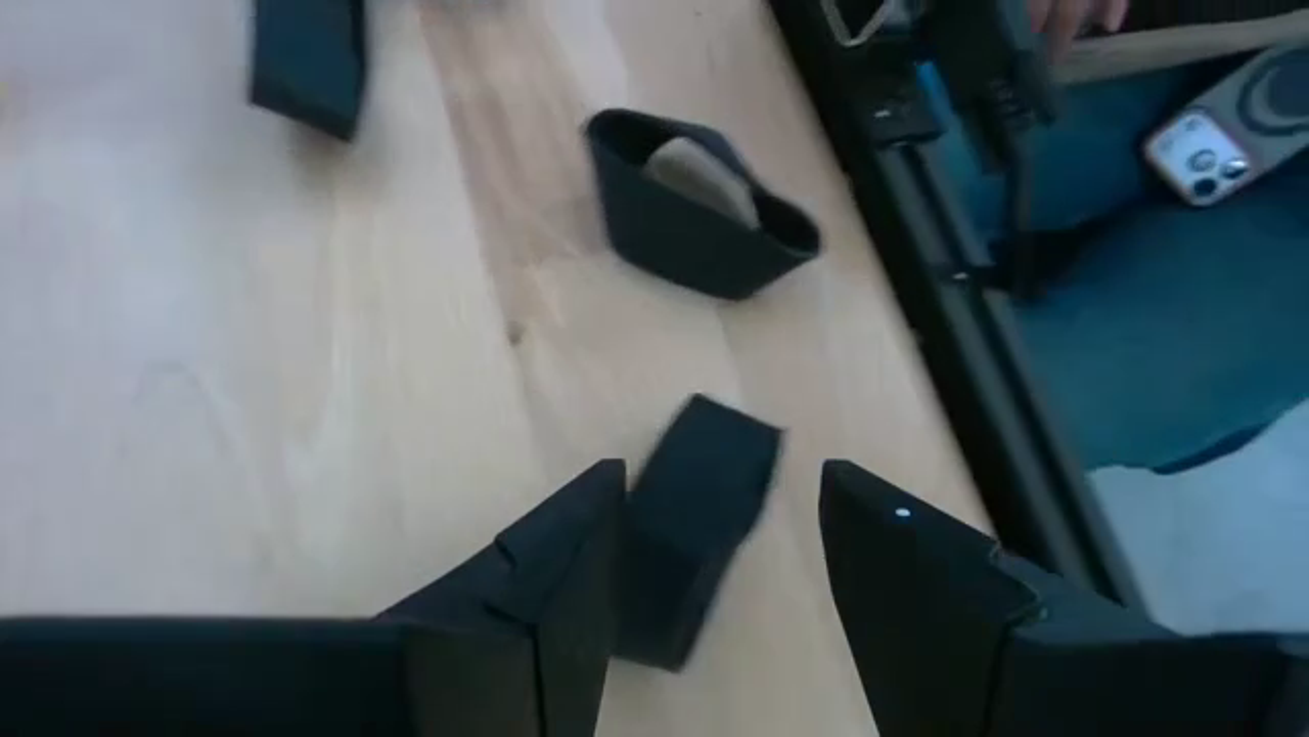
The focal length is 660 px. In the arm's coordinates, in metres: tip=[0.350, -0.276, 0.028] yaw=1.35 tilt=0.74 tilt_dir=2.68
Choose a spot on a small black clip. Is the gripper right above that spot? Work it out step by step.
Small black clip: pixel (692, 527)
Where the gripper would land: (695, 507)
Offset right in the image ≈ -0.001 m
Offset up in the image ≈ -0.003 m
Image right, in the arm's axes = (cos(yaw), sin(yaw)) = (cos(1.35), sin(1.35)) = (0.219, 0.976)
Image up, in the arm's axes = (-sin(yaw), cos(yaw)) = (-0.976, 0.219)
Move = offset right * image right + offset up * image up = -0.001 * (0.219, 0.976) + (-0.003) * (-0.976, 0.219) = (0.003, -0.002) m
Goal = tip + move = (0.350, -0.276) + (0.003, -0.002) = (0.353, -0.278) m
Distance to move = sqrt(0.003^2 + (-0.002)^2) = 0.004 m
Lined up (within 0.02 m)? 0.004 < 0.02, so yes
